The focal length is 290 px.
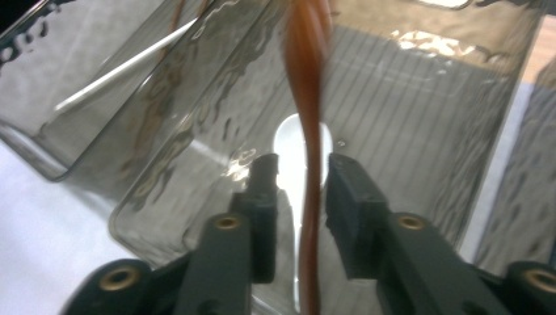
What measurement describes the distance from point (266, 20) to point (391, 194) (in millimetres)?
207

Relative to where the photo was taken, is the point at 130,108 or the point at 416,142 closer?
the point at 130,108

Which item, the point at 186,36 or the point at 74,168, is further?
the point at 186,36

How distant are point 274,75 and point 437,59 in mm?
139

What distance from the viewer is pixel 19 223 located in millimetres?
250

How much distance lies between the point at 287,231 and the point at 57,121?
0.857 feet

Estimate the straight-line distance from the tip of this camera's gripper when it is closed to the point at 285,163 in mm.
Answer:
97

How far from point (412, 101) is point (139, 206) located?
0.782ft

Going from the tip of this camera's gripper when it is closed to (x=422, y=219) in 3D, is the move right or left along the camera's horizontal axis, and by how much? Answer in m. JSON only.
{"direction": "right", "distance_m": 0.028}

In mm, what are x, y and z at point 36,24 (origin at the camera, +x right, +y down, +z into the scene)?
(-207, -114, 243)

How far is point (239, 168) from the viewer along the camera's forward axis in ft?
0.762

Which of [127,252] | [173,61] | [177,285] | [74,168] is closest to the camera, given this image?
[177,285]

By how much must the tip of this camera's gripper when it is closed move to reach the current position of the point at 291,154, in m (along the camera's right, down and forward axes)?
(0.001, -0.009, 0.097)

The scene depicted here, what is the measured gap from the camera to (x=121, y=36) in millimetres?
311

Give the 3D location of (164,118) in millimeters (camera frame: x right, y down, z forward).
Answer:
(-85, -29, 213)

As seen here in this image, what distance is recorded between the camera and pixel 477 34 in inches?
8.72

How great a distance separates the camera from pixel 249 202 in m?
0.078

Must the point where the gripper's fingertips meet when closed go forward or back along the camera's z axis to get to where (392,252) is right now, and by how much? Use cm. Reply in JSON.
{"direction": "back", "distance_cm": 4.8}

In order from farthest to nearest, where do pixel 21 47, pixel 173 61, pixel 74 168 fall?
pixel 21 47 > pixel 173 61 > pixel 74 168

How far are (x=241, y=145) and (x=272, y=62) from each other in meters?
0.087

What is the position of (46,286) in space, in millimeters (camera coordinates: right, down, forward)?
(-183, 102, 224)

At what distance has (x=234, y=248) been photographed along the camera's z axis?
62 millimetres

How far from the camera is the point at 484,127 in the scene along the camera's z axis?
20.9 centimetres

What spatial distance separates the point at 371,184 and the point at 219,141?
18.1cm

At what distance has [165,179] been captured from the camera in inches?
9.47

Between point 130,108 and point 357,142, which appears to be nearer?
point 130,108

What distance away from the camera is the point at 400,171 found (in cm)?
20.8
